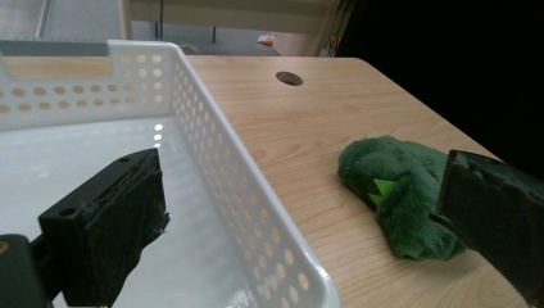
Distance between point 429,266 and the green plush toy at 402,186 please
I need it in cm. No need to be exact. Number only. 8
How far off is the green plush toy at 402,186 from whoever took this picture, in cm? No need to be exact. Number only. 26
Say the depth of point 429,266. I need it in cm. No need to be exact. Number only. 26
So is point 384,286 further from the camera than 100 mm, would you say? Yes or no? yes
